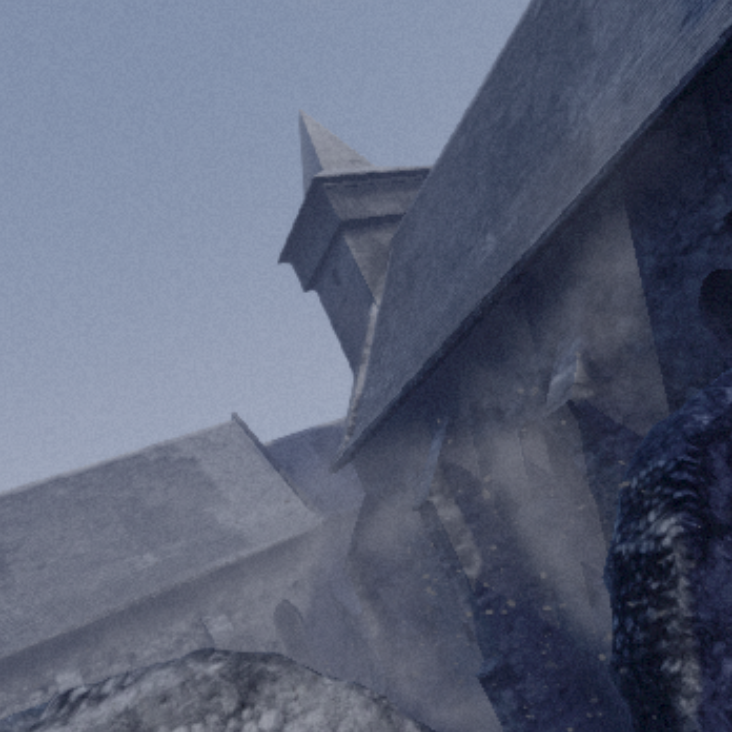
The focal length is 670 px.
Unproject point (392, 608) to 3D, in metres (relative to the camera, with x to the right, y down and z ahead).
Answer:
(0.61, 5.53, 16.35)

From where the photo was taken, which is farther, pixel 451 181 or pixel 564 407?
pixel 451 181

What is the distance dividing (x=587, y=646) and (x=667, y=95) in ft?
28.7

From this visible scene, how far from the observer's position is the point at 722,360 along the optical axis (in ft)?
26.8

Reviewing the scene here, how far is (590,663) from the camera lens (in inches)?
461

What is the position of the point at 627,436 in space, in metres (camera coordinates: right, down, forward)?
(3.43, 0.87, 8.98)

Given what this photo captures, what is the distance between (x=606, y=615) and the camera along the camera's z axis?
36.3ft

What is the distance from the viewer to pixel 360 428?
1646 centimetres

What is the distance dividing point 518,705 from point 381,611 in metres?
5.49

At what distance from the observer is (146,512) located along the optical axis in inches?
991

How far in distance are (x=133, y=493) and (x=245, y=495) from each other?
4.20 metres

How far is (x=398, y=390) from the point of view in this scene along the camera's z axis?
1392 cm

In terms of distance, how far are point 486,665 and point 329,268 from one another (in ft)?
43.1

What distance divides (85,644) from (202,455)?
28.4ft

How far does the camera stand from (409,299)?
16.4 metres

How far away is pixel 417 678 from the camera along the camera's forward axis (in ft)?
52.2

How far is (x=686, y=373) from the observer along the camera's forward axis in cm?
865

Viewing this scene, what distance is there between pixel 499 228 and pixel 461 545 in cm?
564

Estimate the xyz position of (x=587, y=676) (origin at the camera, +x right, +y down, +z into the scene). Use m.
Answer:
(3.70, 5.08, 11.85)

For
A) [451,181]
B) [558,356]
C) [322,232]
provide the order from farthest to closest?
[322,232] → [451,181] → [558,356]

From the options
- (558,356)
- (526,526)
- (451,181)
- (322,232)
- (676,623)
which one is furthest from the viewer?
(322,232)

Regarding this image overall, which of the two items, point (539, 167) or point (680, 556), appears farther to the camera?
point (539, 167)
